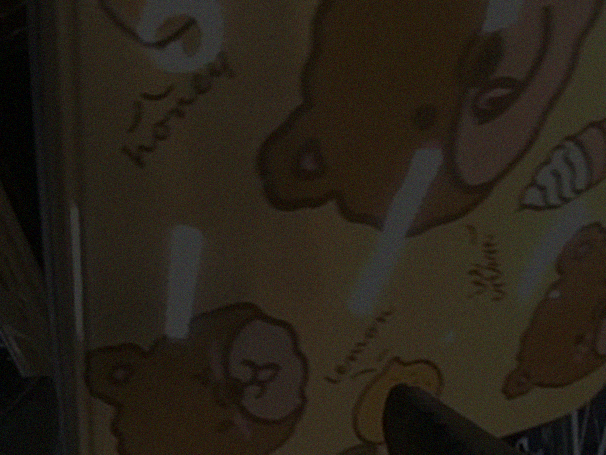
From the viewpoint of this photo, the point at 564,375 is 24.5 cm away.
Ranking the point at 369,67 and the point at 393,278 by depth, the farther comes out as the point at 393,278.
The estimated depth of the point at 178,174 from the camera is 14.8 cm.
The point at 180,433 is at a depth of 17.9 cm.
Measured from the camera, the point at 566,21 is 17.3 cm away.
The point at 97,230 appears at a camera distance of 14.6 cm.
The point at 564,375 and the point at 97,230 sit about 16.1 cm from each other.
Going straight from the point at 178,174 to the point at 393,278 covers 6.5 cm.
